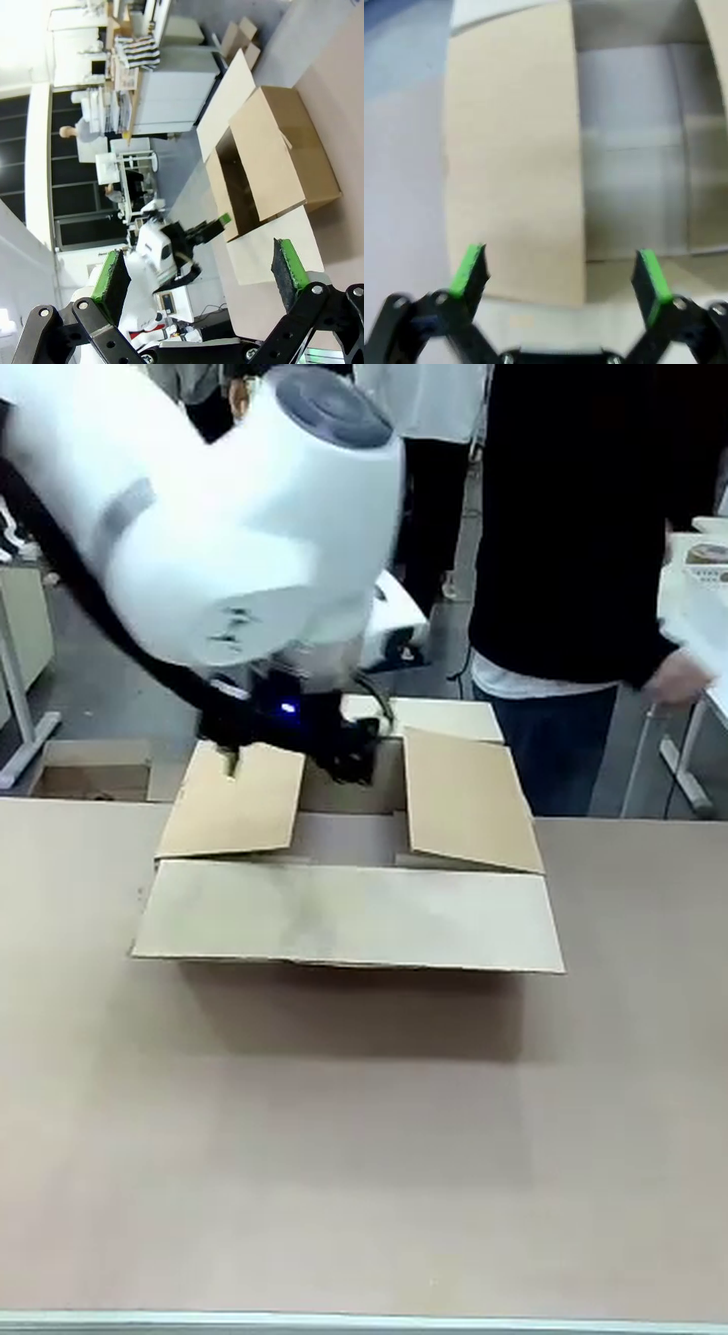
The camera is separated from point column 220, row 20 by 8 feet.
Point column 155, row 164 lies at roughly 16 feet from the camera.
Weighing point column 162, row 70 against the box at column 278, row 159 for camera distance, the nearer is the box at column 278, row 159.
Checking point column 179, row 36 against point column 67, row 205, the one with less depth is point column 179, row 36.
The distance from point column 162, row 70 to point column 220, row 20 is 3 feet.
Along the camera's viewing axis, point column 166, row 189 is 15 feet out.
